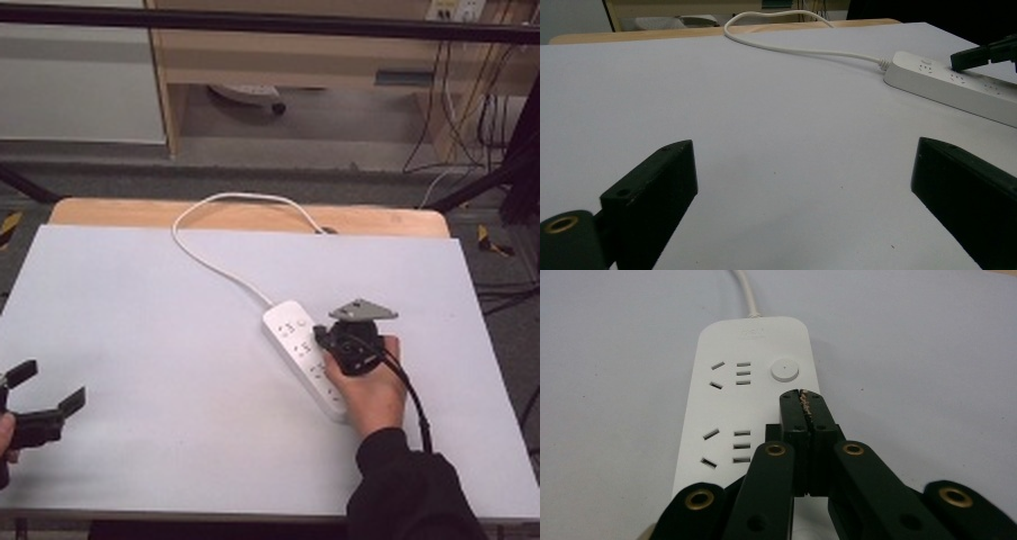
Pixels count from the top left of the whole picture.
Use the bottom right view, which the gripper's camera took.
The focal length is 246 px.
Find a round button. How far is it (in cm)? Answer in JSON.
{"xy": [784, 371], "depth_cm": 12.6}
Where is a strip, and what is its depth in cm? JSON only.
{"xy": [731, 405], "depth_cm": 11.9}
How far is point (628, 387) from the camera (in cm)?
16.9
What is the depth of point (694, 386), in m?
0.13
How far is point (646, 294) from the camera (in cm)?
23.5
